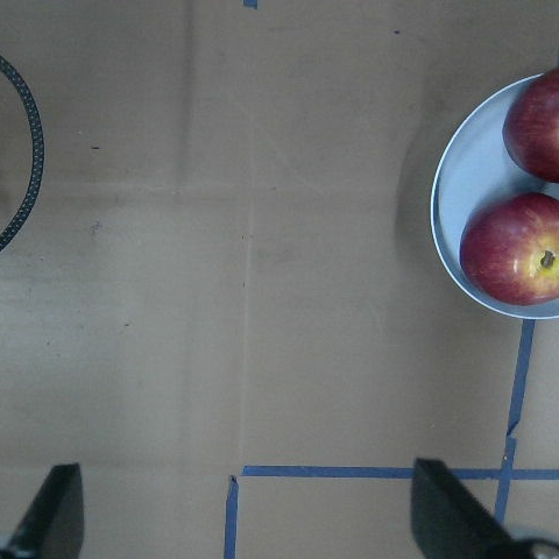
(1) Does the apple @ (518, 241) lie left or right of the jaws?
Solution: right
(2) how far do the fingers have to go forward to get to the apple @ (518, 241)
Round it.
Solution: 20cm
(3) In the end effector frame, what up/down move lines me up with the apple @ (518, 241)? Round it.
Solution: up: 7cm
